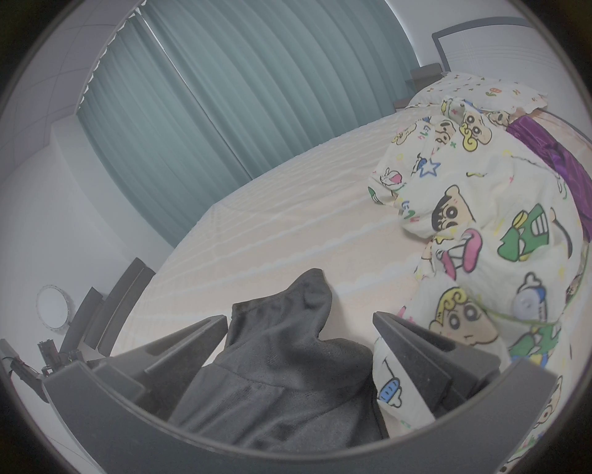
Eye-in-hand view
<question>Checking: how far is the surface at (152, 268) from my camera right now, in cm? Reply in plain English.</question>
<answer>The surface at (152, 268) is at a depth of 166.3 centimetres.</answer>
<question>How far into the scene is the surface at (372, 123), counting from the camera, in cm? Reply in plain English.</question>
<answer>From the lens, the surface at (372, 123) is about 70.9 centimetres away.</answer>
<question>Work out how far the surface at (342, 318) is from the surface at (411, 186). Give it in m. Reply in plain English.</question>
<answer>The straight-line distance between the surface at (342, 318) and the surface at (411, 186) is 0.144 metres.</answer>
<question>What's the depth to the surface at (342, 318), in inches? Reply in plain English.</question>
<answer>The z-distance from the camera to the surface at (342, 318) is 5.6 inches.</answer>
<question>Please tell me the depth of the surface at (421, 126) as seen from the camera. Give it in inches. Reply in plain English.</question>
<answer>In this image, the depth of the surface at (421, 126) is roughly 6.2 inches.</answer>
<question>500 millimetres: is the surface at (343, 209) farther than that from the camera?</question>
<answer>no</answer>
